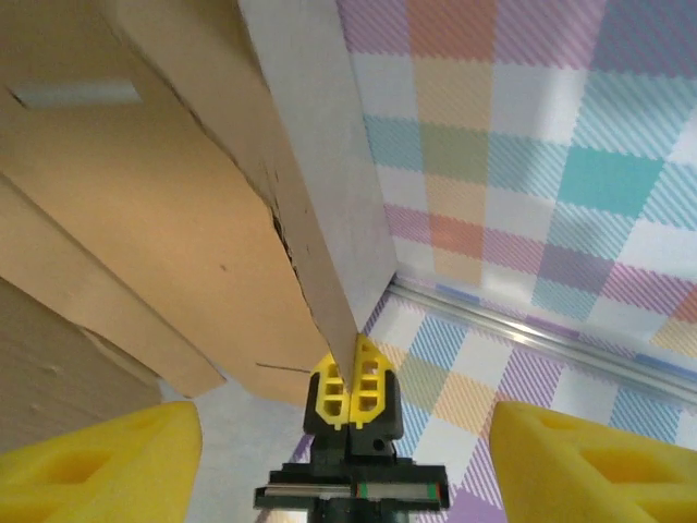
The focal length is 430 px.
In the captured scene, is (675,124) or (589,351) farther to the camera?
(589,351)

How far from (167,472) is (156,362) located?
1.096 ft

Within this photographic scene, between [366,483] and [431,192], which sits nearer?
[366,483]

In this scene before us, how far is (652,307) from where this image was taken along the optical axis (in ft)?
1.940

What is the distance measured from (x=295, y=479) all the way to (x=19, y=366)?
19.8 centimetres

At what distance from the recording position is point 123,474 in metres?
0.064

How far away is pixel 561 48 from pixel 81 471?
17.81 inches

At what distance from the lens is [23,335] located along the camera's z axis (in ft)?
0.898

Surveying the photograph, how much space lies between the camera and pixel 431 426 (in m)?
0.755

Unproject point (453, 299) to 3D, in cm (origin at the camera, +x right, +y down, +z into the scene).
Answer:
(22.1, 7.2, 85.1)

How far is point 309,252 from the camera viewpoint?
0.183 metres

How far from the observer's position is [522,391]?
75.3 cm

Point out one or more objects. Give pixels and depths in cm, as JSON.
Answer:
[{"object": "plaid wall", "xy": [546, 162], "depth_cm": 48.7}]

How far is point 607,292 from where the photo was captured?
0.615 meters

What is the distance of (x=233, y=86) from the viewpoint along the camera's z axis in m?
0.126

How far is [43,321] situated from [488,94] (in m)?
0.452

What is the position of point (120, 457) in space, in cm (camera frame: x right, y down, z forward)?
(-3.5, 3.1, 6.8)

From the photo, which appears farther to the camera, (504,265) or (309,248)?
(504,265)
